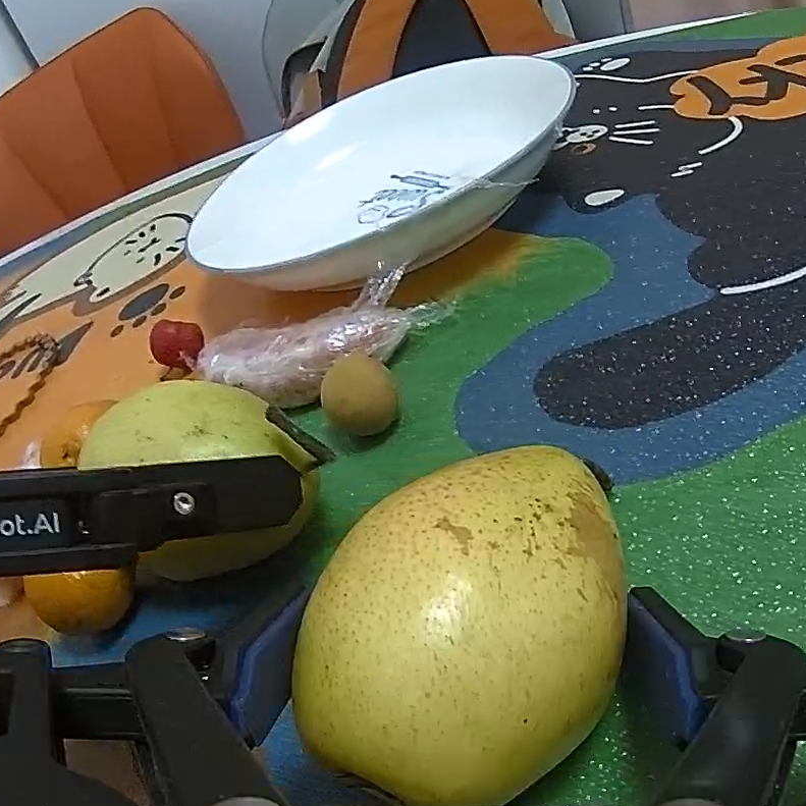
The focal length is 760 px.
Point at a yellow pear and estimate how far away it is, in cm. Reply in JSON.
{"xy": [462, 628], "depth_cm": 10.9}
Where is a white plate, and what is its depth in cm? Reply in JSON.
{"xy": [411, 164], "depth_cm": 40.7}
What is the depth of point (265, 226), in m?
0.388
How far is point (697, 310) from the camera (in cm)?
24.8
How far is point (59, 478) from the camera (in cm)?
13.5
